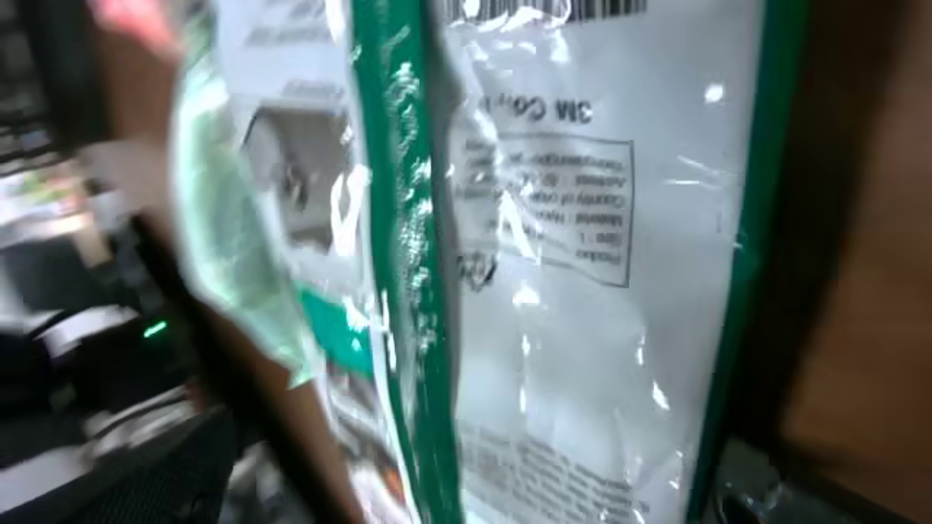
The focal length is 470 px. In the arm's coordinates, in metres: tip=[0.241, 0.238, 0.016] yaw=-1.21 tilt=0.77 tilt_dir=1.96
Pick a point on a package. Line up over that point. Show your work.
Package: pixel (584, 262)
Where the gripper would land: (486, 414)
Gap right in the image ≈ 0.015 m
Gap up in the image ≈ 0.039 m
Image right, in the arm's axes = (cos(yaw), sin(yaw)) = (cos(-1.21), sin(-1.21)) = (0.353, -0.936)
Image up, in the arm's axes = (-sin(yaw), cos(yaw)) = (0.936, 0.353)
Move = gap right × image right + gap up × image up = 0.015 × (0.353, -0.936) + 0.039 × (0.936, 0.353) = (0.042, 0.000) m
Goal = tip + move = (0.241, 0.238) + (0.042, 0.000) = (0.283, 0.238) m
Length of the move = √(0.042² + 0.000²) = 0.042 m
Already lined up (within 0.02 m)? 0.042 ≥ 0.02, so no
